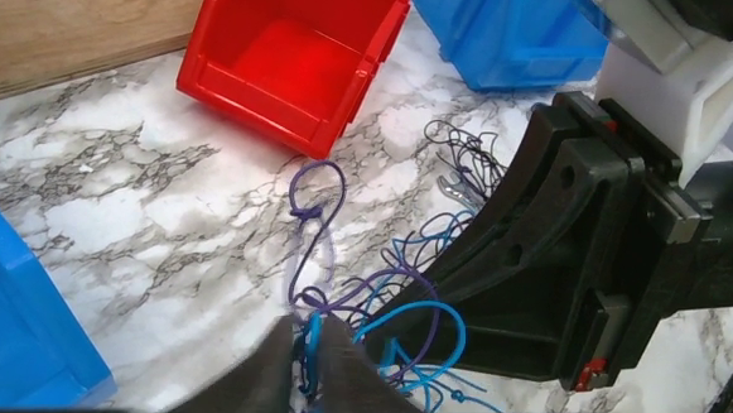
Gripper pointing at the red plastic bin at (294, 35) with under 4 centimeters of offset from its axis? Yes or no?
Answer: No.
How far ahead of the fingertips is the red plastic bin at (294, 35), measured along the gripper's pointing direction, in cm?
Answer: 36.8 centimeters.
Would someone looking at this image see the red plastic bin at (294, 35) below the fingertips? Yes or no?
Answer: No.
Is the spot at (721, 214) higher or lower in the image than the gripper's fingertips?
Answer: Higher.
